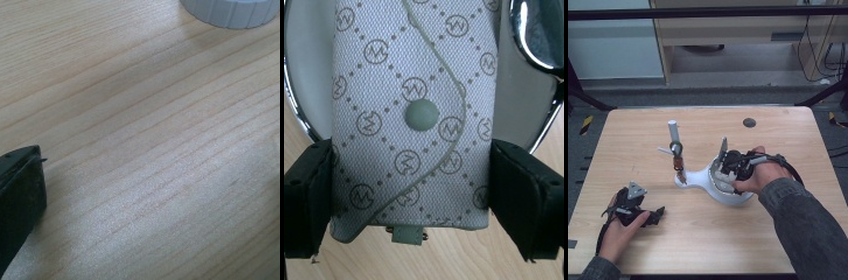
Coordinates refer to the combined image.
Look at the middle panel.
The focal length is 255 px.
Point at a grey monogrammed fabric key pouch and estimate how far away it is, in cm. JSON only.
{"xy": [412, 105], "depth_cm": 8.3}
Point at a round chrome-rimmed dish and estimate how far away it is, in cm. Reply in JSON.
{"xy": [293, 88], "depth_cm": 11.5}
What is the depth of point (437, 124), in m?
0.09
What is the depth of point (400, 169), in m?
0.09
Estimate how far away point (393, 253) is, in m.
0.23
